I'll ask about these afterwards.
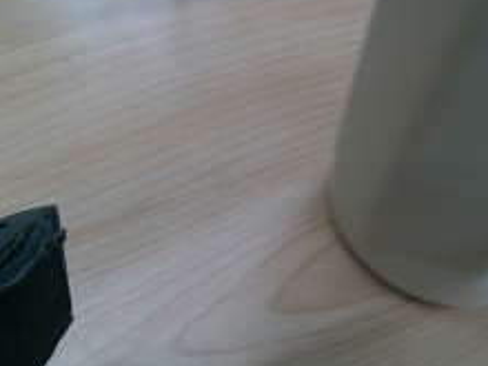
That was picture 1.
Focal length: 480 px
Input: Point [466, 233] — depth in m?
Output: Around 0.118 m.
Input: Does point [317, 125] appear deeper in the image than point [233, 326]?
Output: Yes.
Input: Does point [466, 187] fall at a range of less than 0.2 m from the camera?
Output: Yes.
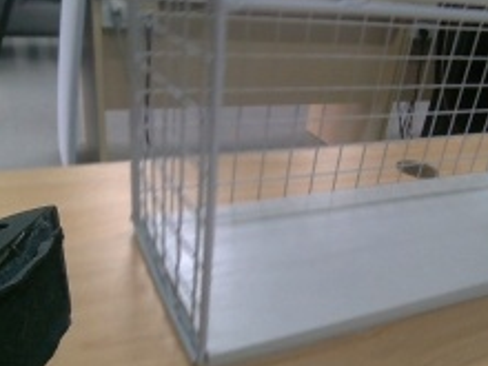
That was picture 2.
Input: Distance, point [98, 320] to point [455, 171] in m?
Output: Around 0.426 m.
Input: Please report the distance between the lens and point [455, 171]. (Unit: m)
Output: Around 0.543 m.
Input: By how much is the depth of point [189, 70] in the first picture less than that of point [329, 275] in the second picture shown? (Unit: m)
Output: 0.132 m.
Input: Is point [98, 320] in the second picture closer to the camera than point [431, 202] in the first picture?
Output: No.
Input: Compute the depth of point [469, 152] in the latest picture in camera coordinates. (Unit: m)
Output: Around 0.614 m.
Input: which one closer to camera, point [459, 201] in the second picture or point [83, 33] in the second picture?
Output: Point [459, 201] in the second picture.
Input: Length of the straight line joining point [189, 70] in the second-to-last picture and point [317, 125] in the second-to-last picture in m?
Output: Around 0.055 m.
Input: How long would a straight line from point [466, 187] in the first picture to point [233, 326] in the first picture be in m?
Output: Around 0.071 m.
